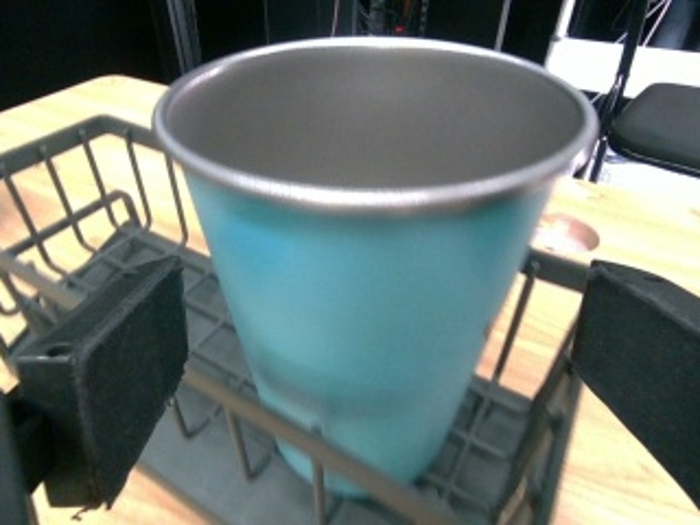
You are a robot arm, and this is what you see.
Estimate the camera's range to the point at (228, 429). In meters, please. I'd say 0.189 meters.
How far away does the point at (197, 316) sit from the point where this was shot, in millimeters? The camera is 226 millimeters from the point at (197, 316).
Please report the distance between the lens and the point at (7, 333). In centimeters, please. Close to 25.1 centimeters.
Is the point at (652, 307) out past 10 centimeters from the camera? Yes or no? no
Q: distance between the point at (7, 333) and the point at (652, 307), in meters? About 0.295 meters apart.
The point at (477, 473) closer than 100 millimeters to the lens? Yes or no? no
